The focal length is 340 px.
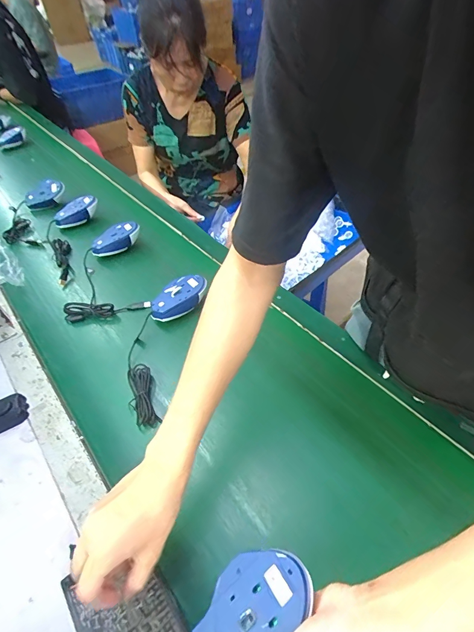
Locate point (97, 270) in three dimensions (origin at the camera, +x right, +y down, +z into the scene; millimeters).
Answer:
(-313, -102, 758)

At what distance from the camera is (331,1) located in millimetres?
190

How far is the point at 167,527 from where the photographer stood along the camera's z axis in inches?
12.60

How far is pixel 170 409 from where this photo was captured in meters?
0.363

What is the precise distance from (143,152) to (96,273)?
0.543m

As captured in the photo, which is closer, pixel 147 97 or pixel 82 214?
pixel 82 214

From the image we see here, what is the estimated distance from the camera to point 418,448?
0.503 m

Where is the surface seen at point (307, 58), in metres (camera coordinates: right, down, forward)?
(0.044, -0.161, 0.211)

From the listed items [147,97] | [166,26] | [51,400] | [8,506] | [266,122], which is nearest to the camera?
[266,122]

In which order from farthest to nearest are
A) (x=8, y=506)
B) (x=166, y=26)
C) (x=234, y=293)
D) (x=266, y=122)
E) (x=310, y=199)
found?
(x=166, y=26)
(x=8, y=506)
(x=234, y=293)
(x=310, y=199)
(x=266, y=122)

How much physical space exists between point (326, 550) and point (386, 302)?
35.0 cm

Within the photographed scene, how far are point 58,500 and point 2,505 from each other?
0.240 ft

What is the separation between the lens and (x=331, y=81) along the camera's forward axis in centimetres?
21.4

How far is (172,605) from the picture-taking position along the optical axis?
1.188 ft

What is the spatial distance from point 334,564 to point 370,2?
57.4 centimetres

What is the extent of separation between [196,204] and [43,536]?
108.6cm

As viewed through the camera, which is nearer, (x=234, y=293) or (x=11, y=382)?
(x=234, y=293)

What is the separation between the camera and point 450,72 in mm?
170

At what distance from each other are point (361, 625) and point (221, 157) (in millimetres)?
1215

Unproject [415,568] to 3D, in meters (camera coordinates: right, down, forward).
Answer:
(0.139, 0.196, 0.263)

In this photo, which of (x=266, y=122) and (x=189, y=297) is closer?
(x=266, y=122)

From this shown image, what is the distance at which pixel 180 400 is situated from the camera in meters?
0.363

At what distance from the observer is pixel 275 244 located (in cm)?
32.9
